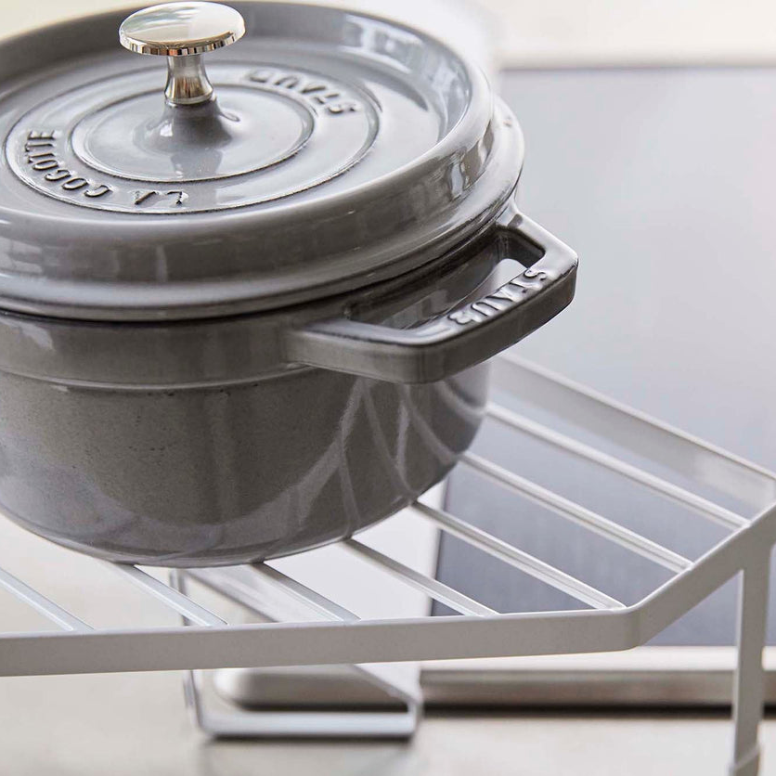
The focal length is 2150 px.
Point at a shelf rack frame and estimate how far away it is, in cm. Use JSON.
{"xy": [342, 628], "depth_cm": 67.0}
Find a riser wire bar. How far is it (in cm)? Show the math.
Pixel: (615, 467)
Edges: (487, 406), (743, 525)
Apparent size = sqrt((743 - 487)^2 + (525 - 406)^2) = 282 px
True size: about 10.0 cm
Depth = focal length * true size / apparent size = 2150 * 10.0 / 282 = 76.2 cm
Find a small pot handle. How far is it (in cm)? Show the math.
Pixel: (459, 321)
Edges: (311, 363), (578, 265)
Apparent size = sqrt((578 - 311)^2 + (363 - 265)^2) = 284 px
True size: about 8.4 cm
Depth = focal length * true size / apparent size = 2150 * 8.4 / 284 = 63.6 cm
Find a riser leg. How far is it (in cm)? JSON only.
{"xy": [748, 679], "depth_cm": 76.5}
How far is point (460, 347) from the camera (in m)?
0.629
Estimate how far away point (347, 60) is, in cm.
73.7
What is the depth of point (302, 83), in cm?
71.3
